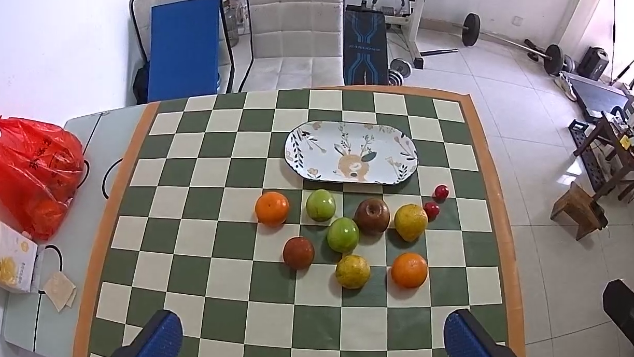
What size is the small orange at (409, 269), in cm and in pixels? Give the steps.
Actual span ≈ 6.1 cm
Edges: (409, 252), (409, 288)
Apparent span = 288 − 252 = 36 px
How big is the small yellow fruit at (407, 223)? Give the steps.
Actual span ≈ 6.4 cm
Edges: (398, 233), (422, 208)
Apparent span = √((422 − 398)² + (233 − 208)²) = 35 px
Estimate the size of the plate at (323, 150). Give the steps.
Actual span ≈ 28.1 cm
Edges: (284, 149), (416, 155)
Apparent span = √((416 − 284)² + (155 − 149)²) = 132 px
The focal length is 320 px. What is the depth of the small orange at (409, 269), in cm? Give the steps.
Depth = focal length × actual span ÷ apparent span = 320 × 6.1 ÷ 36 = 54.2 cm
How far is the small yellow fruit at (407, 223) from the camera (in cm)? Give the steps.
Depth = focal length × actual span ÷ apparent span = 320 × 6.4 ÷ 35 = 58.5 cm
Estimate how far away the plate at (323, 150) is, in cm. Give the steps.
Depth = focal length × actual span ÷ apparent span = 320 × 28.1 ÷ 132 = 68.1 cm
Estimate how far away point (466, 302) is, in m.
0.525
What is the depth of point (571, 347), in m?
1.091
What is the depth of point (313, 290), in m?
0.542
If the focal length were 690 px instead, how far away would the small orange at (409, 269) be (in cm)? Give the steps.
Depth = focal length × actual span ÷ apparent span = 690 × 6.1 ÷ 36 = 116.9 cm
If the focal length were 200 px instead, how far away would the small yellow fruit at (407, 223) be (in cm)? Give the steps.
Depth = focal length × actual span ÷ apparent span = 200 × 6.4 ÷ 35 = 36.6 cm
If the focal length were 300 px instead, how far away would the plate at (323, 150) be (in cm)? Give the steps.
Depth = focal length × actual span ÷ apparent span = 300 × 28.1 ÷ 132 = 63.9 cm
